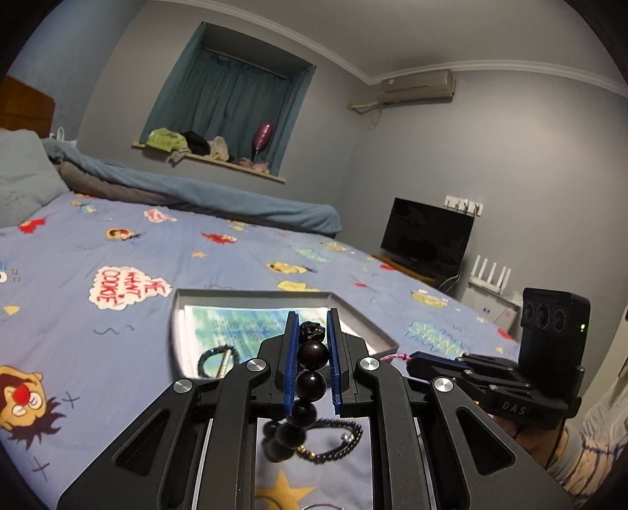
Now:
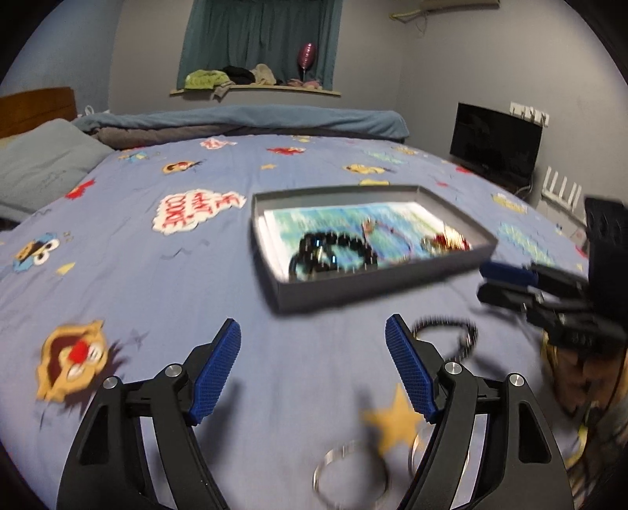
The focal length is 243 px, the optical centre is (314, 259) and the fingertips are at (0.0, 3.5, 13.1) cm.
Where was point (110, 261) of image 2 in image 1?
[50, 317]
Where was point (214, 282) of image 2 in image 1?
[135, 366]
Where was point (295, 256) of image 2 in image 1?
[204, 355]
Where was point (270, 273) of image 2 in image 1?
[179, 368]
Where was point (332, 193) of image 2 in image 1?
[247, 297]
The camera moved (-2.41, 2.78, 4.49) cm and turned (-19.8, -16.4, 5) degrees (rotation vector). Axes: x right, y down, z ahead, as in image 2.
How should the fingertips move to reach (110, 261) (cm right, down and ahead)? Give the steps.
Same point in image 1: (50, 317)
Lens distortion: too large to triangulate
Depth ≈ 21.3 cm
Right of the camera ≈ -24.3 cm
Down from the camera ≈ 0.2 cm
Offset = (right, down, depth) - fingertips = (-24.3, 0.2, 21.3) - (0.0, 3.5, 13.1) = (-24.3, -3.3, 8.2) cm
Would closing now pinch that exact spot? no
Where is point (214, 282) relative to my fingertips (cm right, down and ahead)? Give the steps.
Same point in image 1: (135, 366)
Lens distortion: too large to triangulate
Depth ≈ 21.6 cm
Right of the camera ≈ -9.4 cm
Down from the camera ≈ 2.2 cm
Offset = (right, down, depth) - fingertips = (-9.4, 2.2, 21.6) - (0.0, 3.5, 13.1) = (-9.4, -1.3, 8.5) cm
Would closing now pinch that exact spot? no
